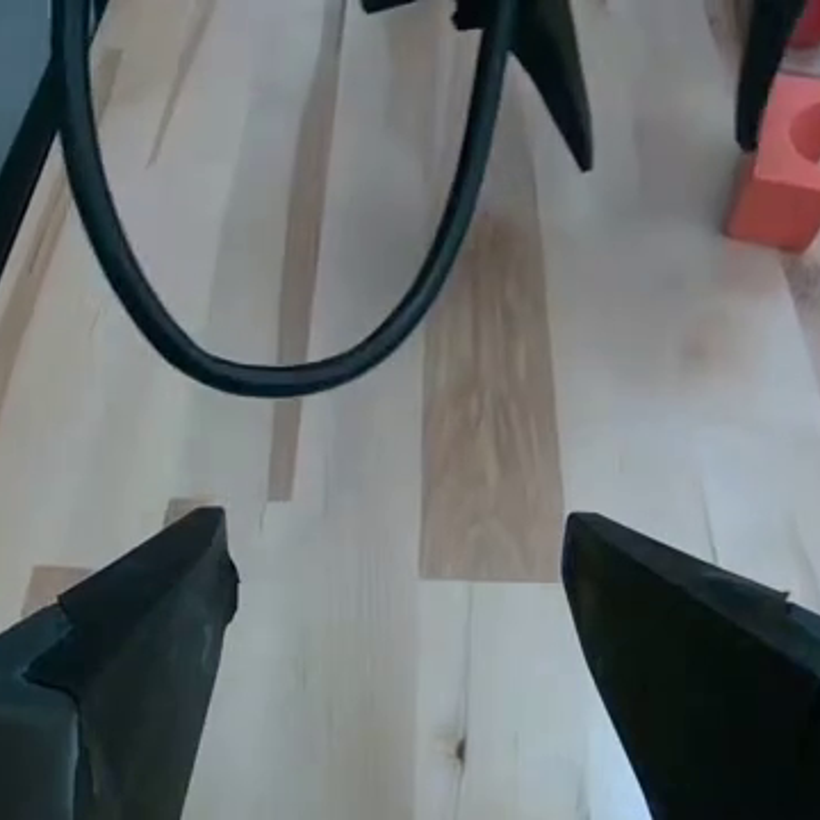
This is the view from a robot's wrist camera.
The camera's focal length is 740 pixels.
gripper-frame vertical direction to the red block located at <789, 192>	up
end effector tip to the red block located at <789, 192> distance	23.5 cm
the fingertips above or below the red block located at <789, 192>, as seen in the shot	below
